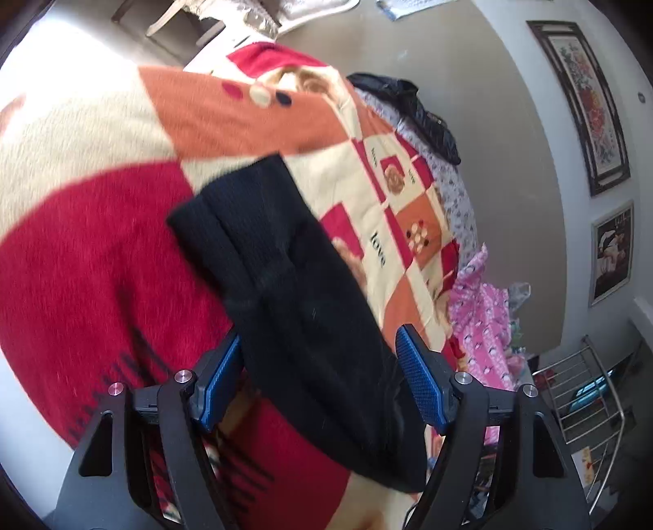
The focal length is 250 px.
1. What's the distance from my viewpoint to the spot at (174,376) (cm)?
7.0 centimetres
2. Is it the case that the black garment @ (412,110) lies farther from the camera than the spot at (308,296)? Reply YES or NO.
YES
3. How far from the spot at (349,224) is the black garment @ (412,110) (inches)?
34.5 inches
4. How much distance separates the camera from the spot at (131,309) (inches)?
3.1 inches
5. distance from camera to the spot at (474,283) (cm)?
118.0 centimetres
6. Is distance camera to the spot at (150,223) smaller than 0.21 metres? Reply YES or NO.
YES
